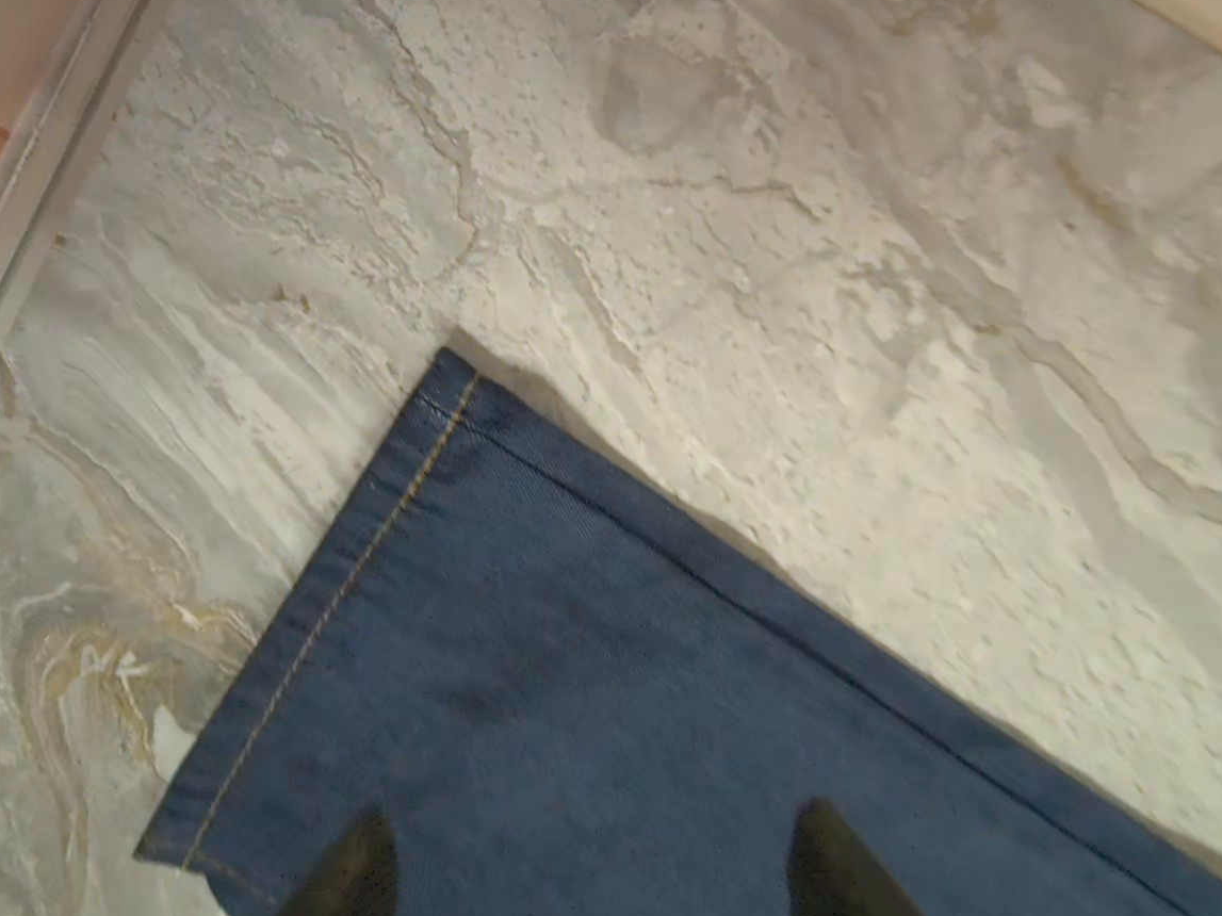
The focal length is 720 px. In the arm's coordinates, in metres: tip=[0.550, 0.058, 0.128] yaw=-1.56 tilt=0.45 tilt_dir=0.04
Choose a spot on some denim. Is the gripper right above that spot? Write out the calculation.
Denim: pixel (530, 669)
Going straight down, the gripper lands at: (600, 607)
Offset right in the image ≈ -0.020 m
Offset up in the image ≈ -0.017 m
Image right, in the arm's axes = (cos(yaw), sin(yaw)) = (cos(-1.56), sin(-1.56)) = (0.011, -1.000)
Image up, in the arm's axes = (-sin(yaw), cos(yaw)) = (1.000, 0.011)
Move = offset right × image right + offset up × image up = -0.020 × (0.011, -1.000) + (-0.017) × (1.000, 0.011) = (-0.017, 0.020) m
Target = tip + move = (0.550, 0.058) + (-0.017, 0.020) = (0.533, 0.078) m
Distance to move = √((-0.017)² + 0.020²) = 0.026 m
Lined up (within 0.02 m)? 0.026 ≥ 0.02, so no
